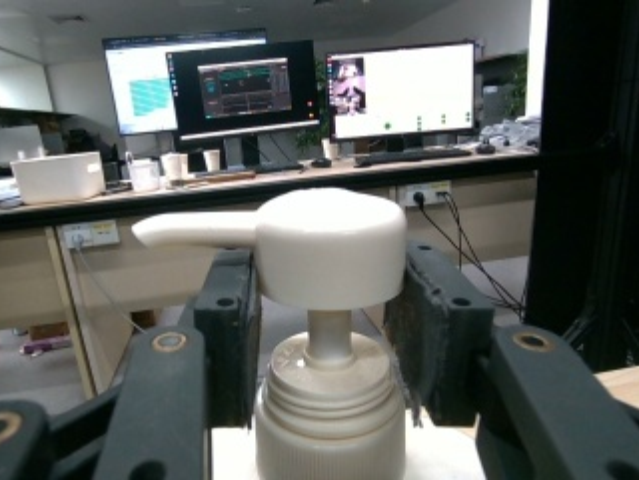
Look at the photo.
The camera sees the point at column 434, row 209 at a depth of 1.54 metres.
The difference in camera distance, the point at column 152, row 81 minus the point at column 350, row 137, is 1.82 metres.
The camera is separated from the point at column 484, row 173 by 1.08 metres.
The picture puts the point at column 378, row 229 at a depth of 0.08 metres.
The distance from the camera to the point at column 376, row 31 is 5.31 metres.
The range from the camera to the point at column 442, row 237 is 1.58 metres.
